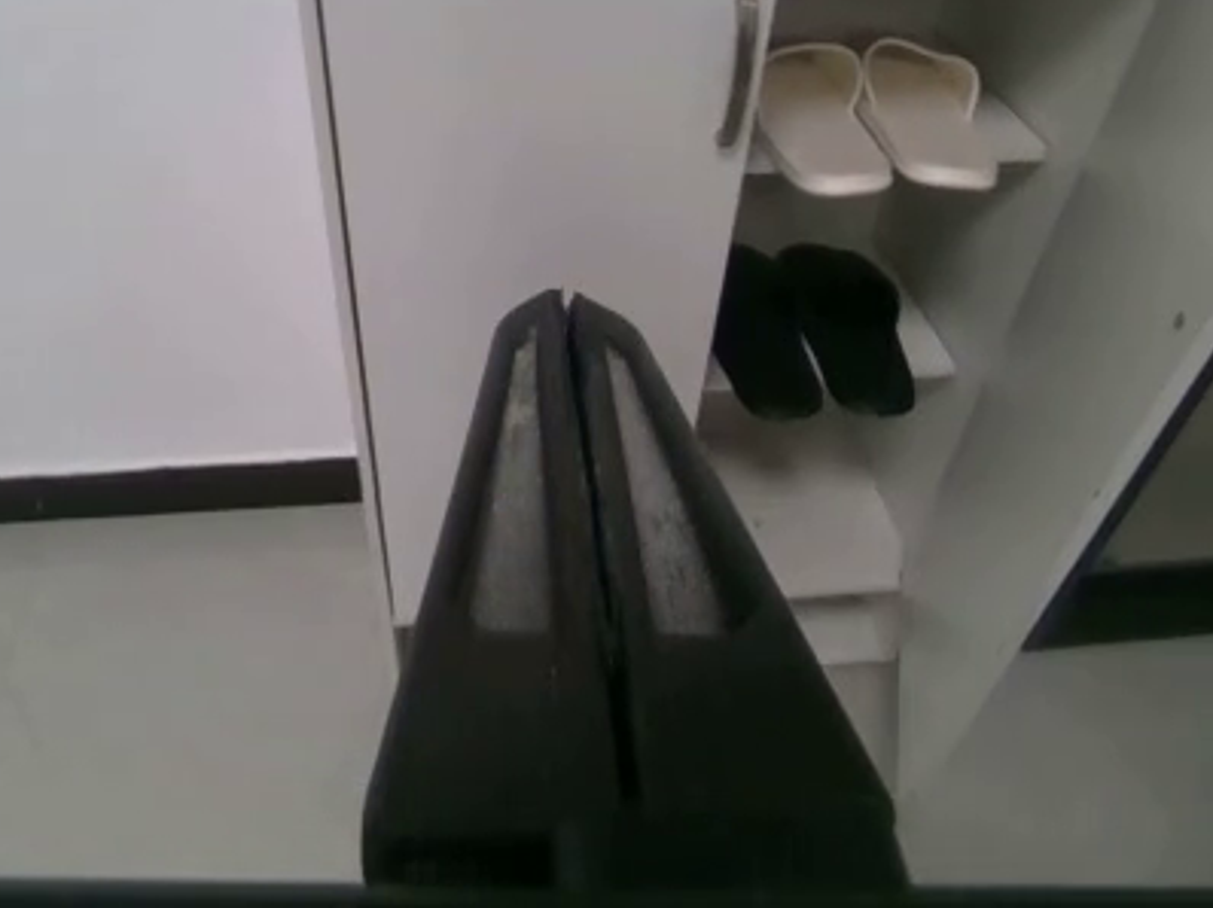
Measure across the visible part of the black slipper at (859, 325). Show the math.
Real size ~ 7.7 cm
Endpoints: (809, 343), (898, 312)
Size in pixels = sqrt((898 - 809)**2 + (343 - 312)**2) = 94 px
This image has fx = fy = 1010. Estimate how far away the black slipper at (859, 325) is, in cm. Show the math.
Distance = focal length * real size / size in pixels = 1010 * 7.7 / 94 = 82.7 cm
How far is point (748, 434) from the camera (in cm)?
101.9
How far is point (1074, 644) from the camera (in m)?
1.005
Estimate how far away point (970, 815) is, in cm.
89.4
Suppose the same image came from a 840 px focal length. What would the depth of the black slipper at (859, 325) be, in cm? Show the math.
Distance = focal length * real size / size in pixels = 840 * 7.7 / 94 = 68.8 cm
